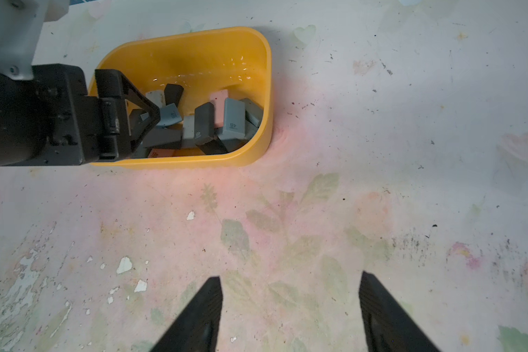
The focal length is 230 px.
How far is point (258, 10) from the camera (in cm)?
39.0
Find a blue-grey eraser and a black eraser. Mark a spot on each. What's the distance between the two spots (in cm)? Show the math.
Blue-grey eraser: at (234, 106), depth ~ 28.7 cm
Black eraser: at (203, 114), depth ~ 28.4 cm
Difference across the image ~ 3.7 cm
Depth difference = 28.7 - 28.4 = 0.3 cm
Straight-line distance = sqrt(difference across the image**2 + depth difference**2) = sqrt(3.7**2 + 0.3**2) = 3.7 cm
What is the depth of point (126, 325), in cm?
27.4
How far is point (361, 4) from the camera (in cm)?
35.6
